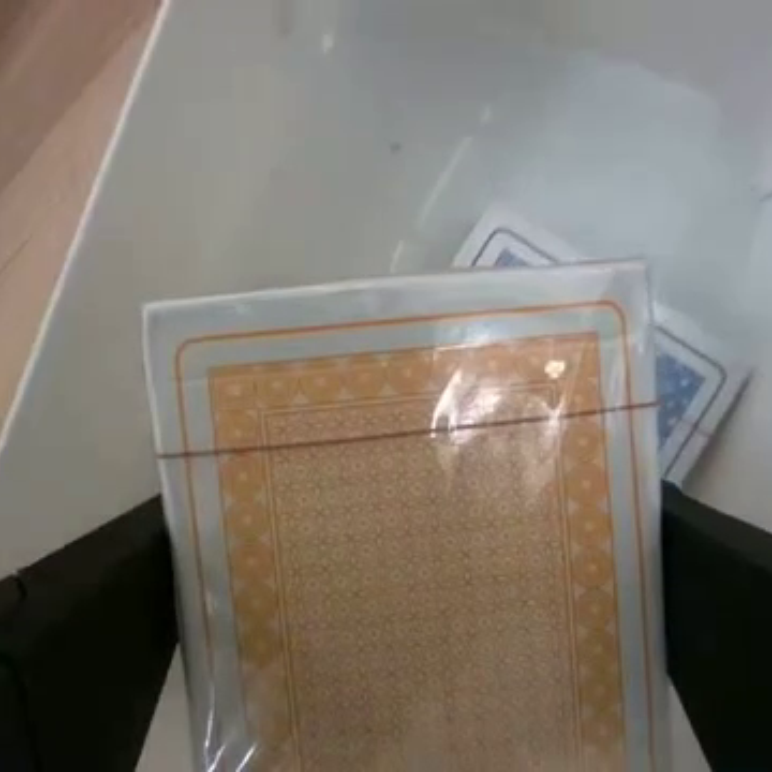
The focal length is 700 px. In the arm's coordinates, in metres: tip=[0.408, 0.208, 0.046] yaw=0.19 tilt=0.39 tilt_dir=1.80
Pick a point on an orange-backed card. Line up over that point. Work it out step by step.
Orange-backed card: at (417, 545)
Spot straight below the gripper: (409, 513)
Error right in the picture ≈ 0.000 m
Error up in the picture ≈ -0.001 m
Picture right, in the arm's axes = (cos(yaw), sin(yaw)) = (cos(0.19), sin(0.19)) = (0.982, 0.189)
Picture up, in the arm's axes = (-sin(yaw), cos(yaw)) = (-0.189, 0.982)
Move = error right × picture right + error up × picture up = 0.000 × (0.982, 0.189) + (-0.001) × (-0.189, 0.982) = (0.000, -0.001) m
New position = tip + move = (0.408, 0.208) + (0.000, -0.001) = (0.408, 0.207) m
Length of the move = √(0.000² + (-0.001)²) = 0.001 m
Lined up before moving (within 0.02 m)? 0.001 < 0.02, so yes
